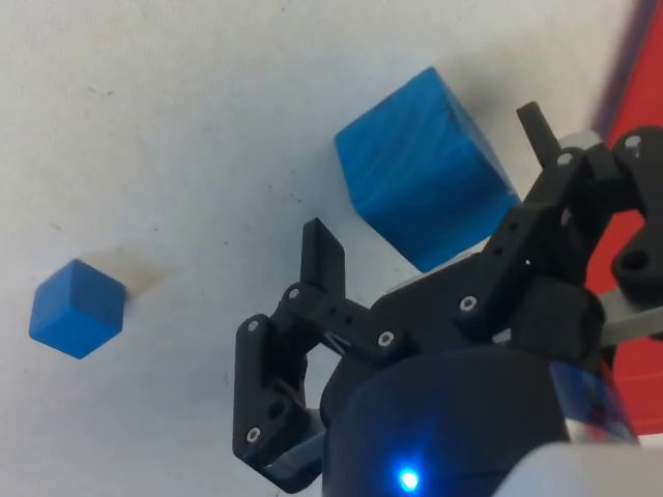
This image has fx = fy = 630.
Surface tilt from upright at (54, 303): 1°
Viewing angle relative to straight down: 46°
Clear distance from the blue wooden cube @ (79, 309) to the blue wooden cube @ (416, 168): 127 millimeters
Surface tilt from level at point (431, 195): 2°
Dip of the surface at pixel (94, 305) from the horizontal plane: 86°
